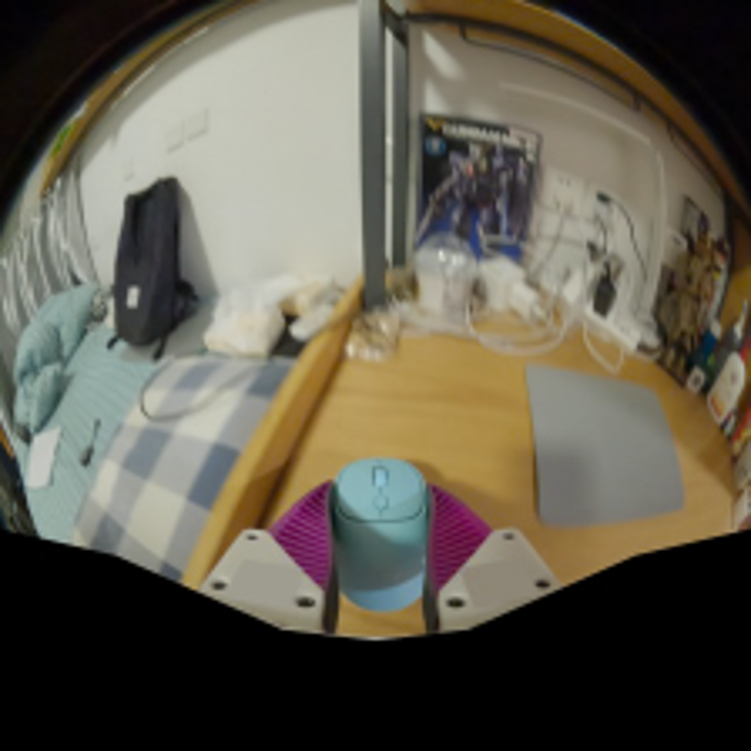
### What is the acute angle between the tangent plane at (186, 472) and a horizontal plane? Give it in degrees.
approximately 8 degrees

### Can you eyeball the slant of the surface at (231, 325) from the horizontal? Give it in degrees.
approximately 28 degrees

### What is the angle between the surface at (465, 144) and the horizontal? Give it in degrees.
approximately 88 degrees

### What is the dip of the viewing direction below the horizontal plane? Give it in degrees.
approximately 45 degrees

